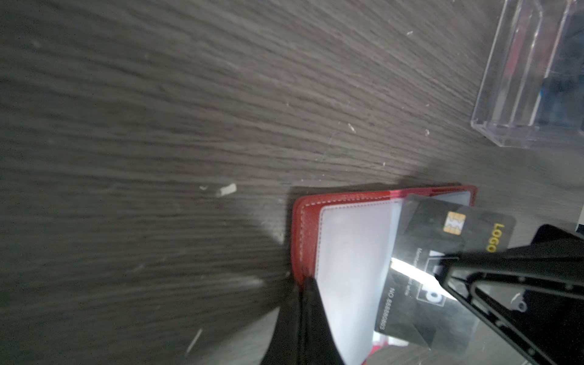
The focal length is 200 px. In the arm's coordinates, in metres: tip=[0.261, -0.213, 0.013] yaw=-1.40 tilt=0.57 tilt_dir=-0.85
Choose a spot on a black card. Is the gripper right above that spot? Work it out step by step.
Black card: pixel (441, 228)
Spot straight below the gripper: (291, 287)
Gap right in the image ≈ 0.080 m
Gap up in the image ≈ 0.021 m
Image right, in the arm's axes = (cos(yaw), sin(yaw)) = (cos(-1.40), sin(-1.40)) = (0.170, -0.985)
Image up, in the arm's axes = (-sin(yaw), cos(yaw)) = (0.985, 0.170)
Move = gap right × image right + gap up × image up = 0.080 × (0.170, -0.985) + 0.021 × (0.985, 0.170) = (0.034, -0.075) m
New position = tip + move = (0.261, -0.213) + (0.034, -0.075) = (0.295, -0.288) m
Length of the move = √(0.034² + (-0.075)²) = 0.082 m
Lined up (within 0.02 m)? 0.082 ≥ 0.02, so no
